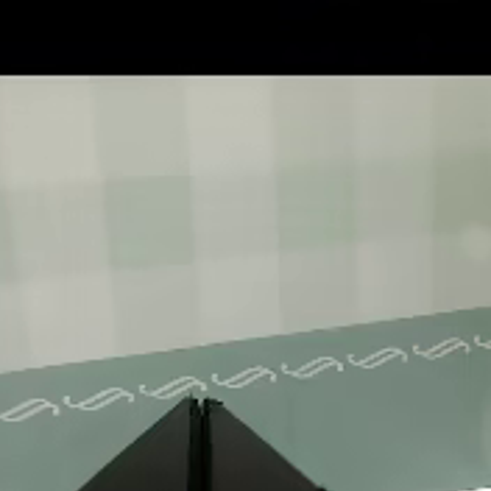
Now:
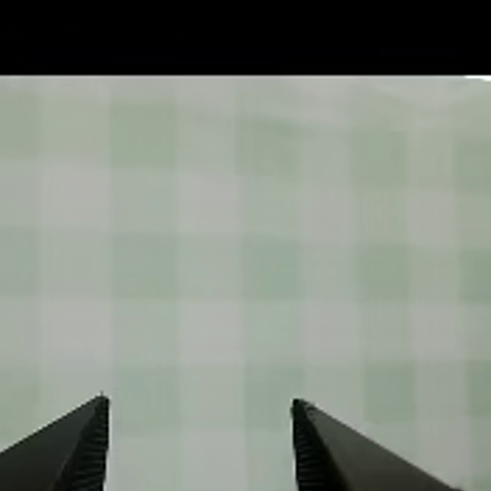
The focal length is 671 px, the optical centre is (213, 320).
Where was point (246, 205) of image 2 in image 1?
out of view
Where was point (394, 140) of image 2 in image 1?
out of view
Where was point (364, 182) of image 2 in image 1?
out of view
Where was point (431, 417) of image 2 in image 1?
out of view
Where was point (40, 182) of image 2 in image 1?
out of view
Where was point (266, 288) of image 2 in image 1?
out of view
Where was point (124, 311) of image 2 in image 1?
out of view
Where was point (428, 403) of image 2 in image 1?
out of view
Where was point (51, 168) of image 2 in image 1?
out of view
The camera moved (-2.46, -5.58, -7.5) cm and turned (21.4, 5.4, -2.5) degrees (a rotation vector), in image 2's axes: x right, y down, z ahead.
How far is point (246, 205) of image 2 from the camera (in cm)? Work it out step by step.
In image 1: out of view, so can't triangulate
Depth ≈ 40.0 cm
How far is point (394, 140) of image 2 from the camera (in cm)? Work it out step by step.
In image 1: out of view, so can't triangulate
Depth ≈ 43.4 cm
